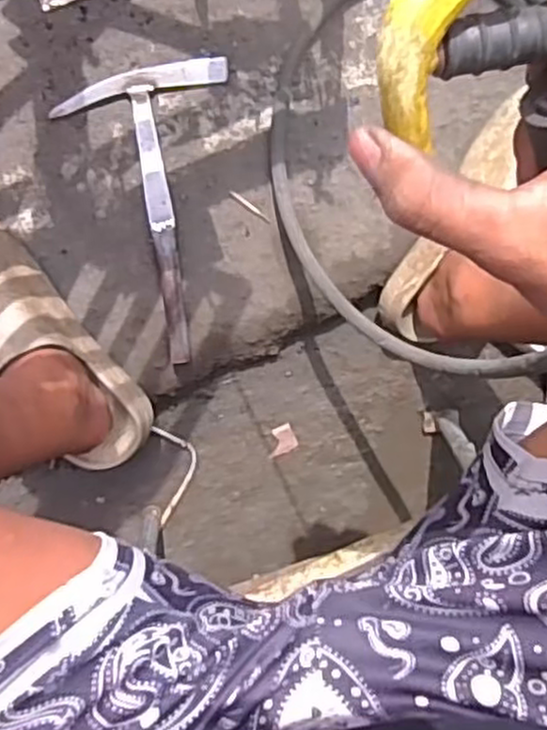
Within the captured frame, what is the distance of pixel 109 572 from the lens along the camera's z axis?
0.42 meters

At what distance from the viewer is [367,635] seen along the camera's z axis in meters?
0.44

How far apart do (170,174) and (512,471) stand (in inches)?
16.96

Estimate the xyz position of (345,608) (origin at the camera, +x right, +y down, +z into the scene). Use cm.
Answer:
(4.2, 13.6, 45.1)

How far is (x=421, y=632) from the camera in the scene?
0.42m

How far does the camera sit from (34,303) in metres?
0.68

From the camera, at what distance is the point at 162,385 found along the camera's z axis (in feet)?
2.57

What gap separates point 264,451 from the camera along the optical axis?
85.7cm

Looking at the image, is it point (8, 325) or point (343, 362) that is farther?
point (343, 362)

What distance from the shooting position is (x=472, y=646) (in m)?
0.41

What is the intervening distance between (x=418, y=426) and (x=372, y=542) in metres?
0.29

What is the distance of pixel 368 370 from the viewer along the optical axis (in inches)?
32.80

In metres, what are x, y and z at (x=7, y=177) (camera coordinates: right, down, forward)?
(-0.257, -0.183, 0.690)

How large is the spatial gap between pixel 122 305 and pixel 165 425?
0.16 meters

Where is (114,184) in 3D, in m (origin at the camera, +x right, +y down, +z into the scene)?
(-0.156, -0.178, 0.701)

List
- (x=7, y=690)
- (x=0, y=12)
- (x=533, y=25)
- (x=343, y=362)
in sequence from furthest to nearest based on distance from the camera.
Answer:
(x=343, y=362) → (x=0, y=12) → (x=7, y=690) → (x=533, y=25)

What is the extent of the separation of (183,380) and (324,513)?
23.6 cm

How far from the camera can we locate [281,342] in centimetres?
79.7

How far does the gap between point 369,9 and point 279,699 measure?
581 millimetres

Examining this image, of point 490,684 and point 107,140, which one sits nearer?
point 490,684

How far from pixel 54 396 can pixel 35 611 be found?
28.5 centimetres

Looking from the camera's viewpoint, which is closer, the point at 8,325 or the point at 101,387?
the point at 8,325

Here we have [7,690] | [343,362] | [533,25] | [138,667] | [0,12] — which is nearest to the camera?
[533,25]
